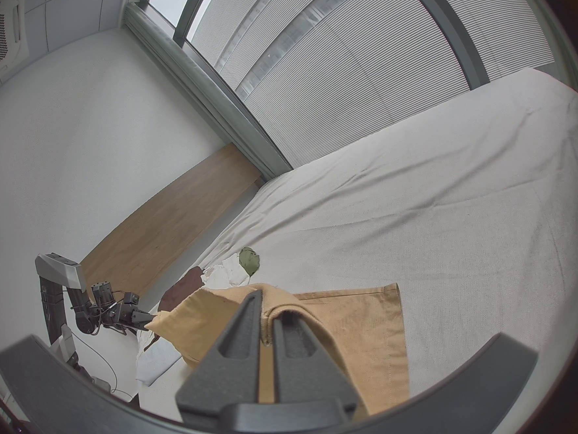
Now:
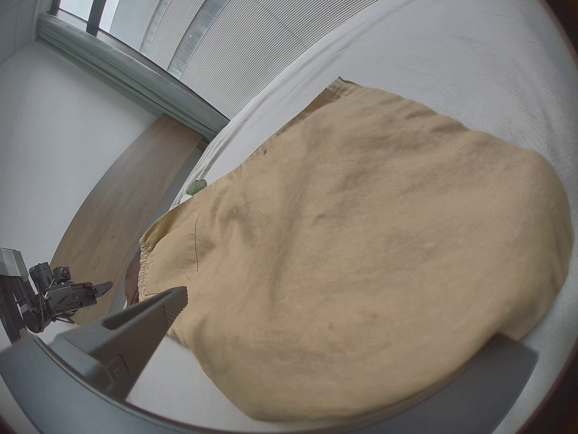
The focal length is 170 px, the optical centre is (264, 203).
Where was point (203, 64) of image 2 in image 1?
[279, 109]
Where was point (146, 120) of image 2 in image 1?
[214, 144]
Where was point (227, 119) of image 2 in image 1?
[287, 166]
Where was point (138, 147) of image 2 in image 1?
[201, 171]
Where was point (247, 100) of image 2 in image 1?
[312, 155]
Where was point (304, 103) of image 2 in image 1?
[364, 272]
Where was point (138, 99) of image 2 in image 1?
[211, 121]
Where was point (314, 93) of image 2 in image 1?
[375, 268]
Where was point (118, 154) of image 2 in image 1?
[181, 171]
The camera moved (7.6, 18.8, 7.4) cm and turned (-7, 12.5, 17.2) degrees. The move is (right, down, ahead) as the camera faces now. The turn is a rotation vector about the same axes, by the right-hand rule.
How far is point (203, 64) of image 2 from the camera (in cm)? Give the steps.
Match in image 1: (279, 109)
Lens distortion: too large to triangulate
Depth by eye ≈ 93.1 cm
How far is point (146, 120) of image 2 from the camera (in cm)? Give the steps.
Match in image 1: (214, 144)
Lens distortion: too large to triangulate
Depth by eye ≈ 110.5 cm
